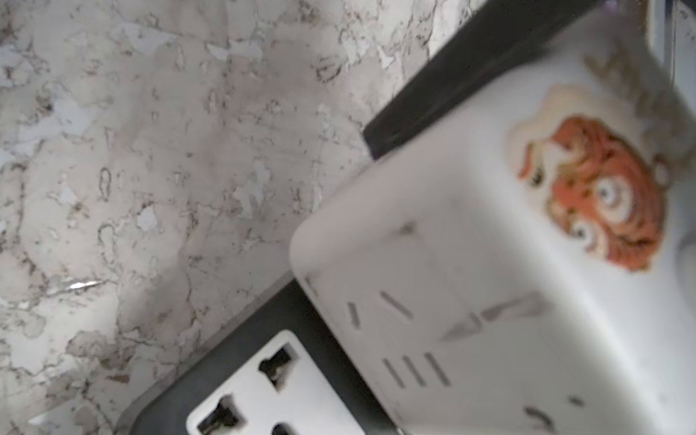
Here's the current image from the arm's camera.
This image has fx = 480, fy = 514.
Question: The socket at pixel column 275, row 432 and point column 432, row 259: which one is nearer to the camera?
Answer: point column 432, row 259

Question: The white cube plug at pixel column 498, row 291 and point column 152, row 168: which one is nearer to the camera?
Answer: the white cube plug at pixel column 498, row 291

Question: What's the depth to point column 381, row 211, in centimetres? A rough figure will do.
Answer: about 9cm

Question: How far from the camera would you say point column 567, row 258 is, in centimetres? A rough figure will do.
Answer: about 8cm

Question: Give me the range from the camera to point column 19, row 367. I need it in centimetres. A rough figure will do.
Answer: about 10cm

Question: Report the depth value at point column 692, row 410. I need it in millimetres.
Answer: about 83mm

